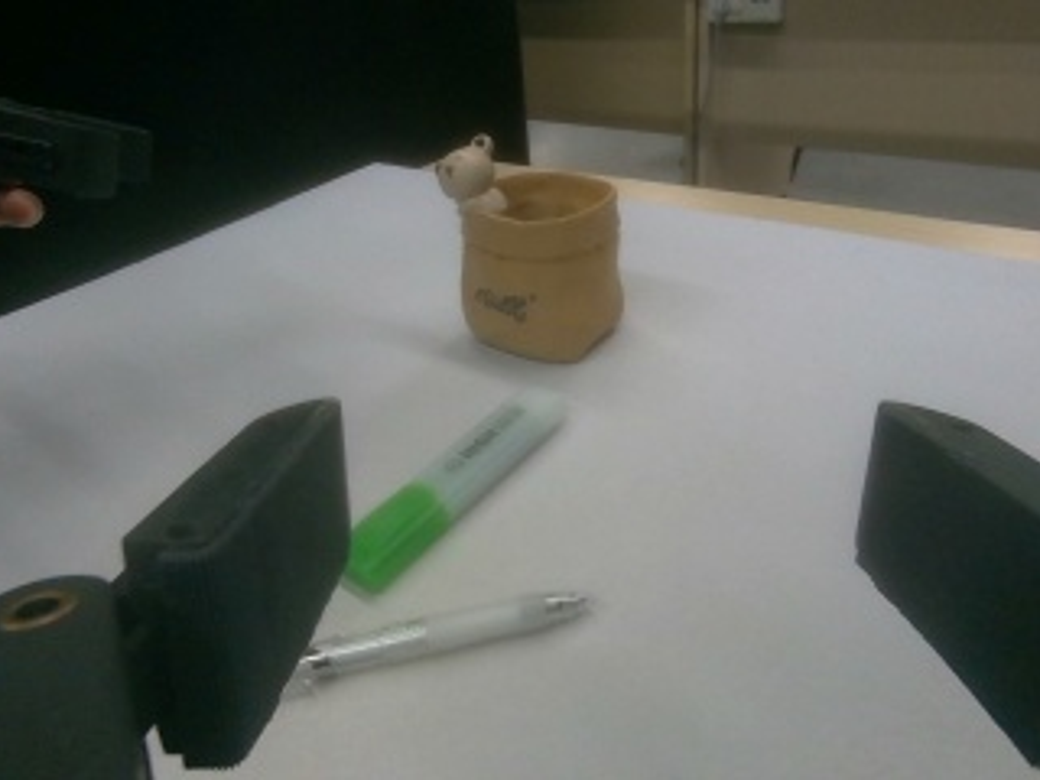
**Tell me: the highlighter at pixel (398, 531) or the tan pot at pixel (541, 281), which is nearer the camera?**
highlighter

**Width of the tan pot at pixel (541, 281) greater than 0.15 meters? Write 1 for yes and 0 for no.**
0

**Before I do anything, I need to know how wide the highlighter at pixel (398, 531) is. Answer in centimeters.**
2.3

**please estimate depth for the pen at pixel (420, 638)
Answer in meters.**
0.222

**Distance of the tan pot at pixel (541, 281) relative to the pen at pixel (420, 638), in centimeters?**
17.7

